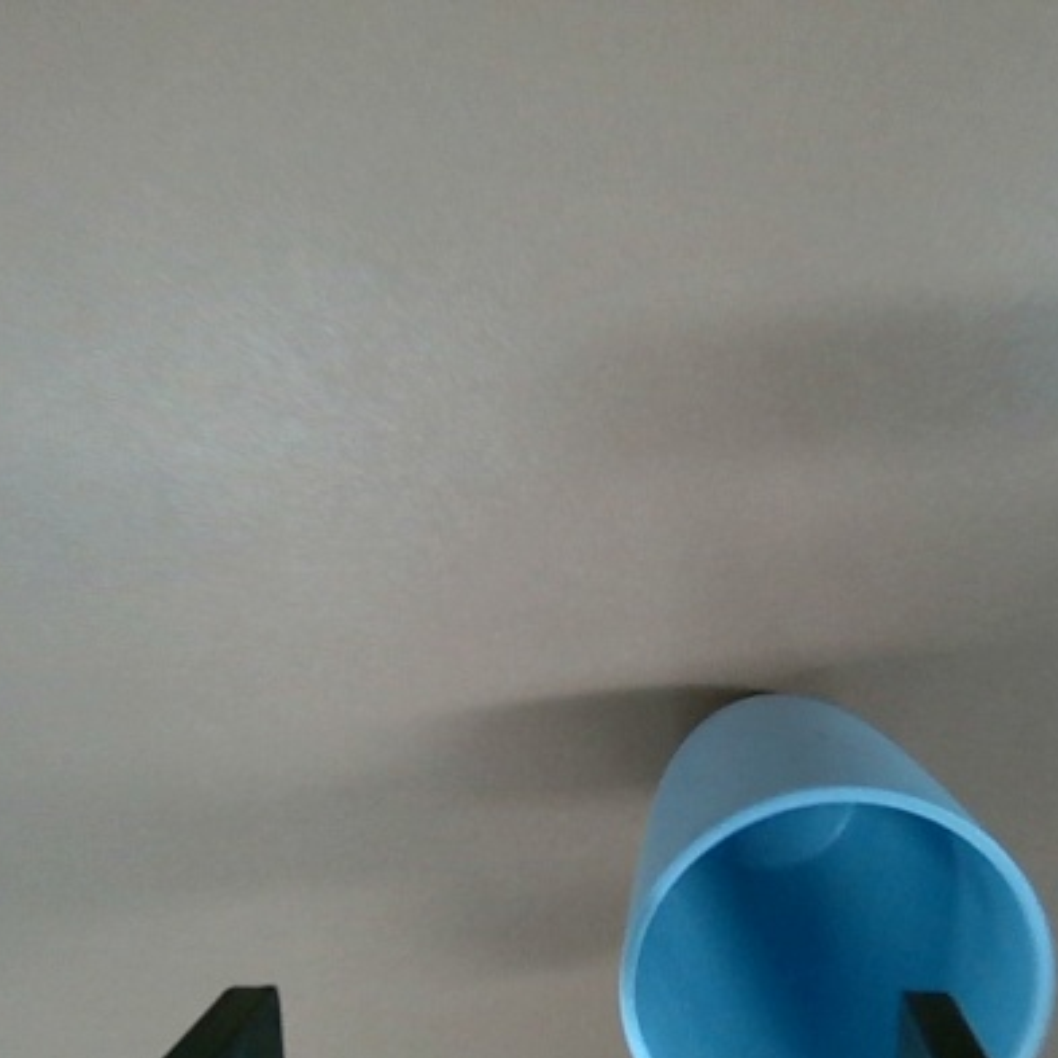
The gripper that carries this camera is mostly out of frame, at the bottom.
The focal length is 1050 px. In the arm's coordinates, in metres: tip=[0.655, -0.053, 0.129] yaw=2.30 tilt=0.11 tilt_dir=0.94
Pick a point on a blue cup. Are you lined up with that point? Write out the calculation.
Blue cup: at (817, 881)
Spot straight below the gripper: (605, 800)
Offset right in the picture ~ 0.056 m
Offset up in the picture ~ -0.020 m
Picture right, in the arm's axes = (cos(yaw), sin(yaw)) = (cos(2.30), sin(2.30)) = (-0.666, 0.746)
Picture up, in the arm's axes = (-sin(yaw), cos(yaw)) = (-0.746, -0.666)
Move = offset right * picture right + offset up * picture up = 0.056 * (-0.666, 0.746) + (-0.020) * (-0.746, -0.666) = (-0.022, 0.055) m
Goal = tip + move = (0.655, -0.053) + (-0.022, 0.055) = (0.633, 0.002) m
Length of the move = sqrt((-0.022)**2 + 0.055**2) = 0.059 m
Lined up (within 0.02 m)? 0.059 >= 0.02, so no
